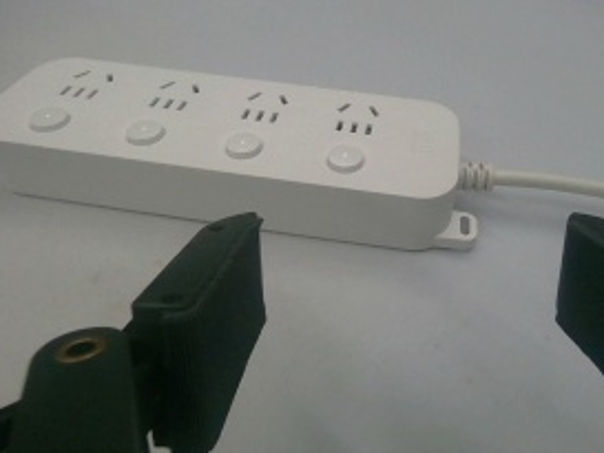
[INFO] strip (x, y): (222, 149)
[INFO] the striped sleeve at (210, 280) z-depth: no striped sleeve in view
